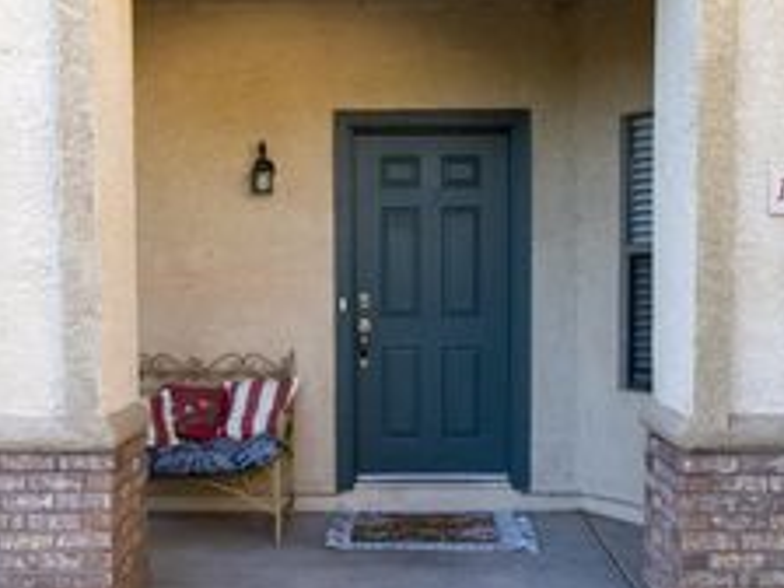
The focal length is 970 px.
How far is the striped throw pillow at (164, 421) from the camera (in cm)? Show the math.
Endpoints: (159, 388), (168, 446)
Actual span ≈ 33.4 cm
Span in pixels = √((168 − 159)² + (446 − 388)²) = 59 px
Depth = focal length × actual span / span in pixels = 970 × 33.4 / 59 = 549.1 cm
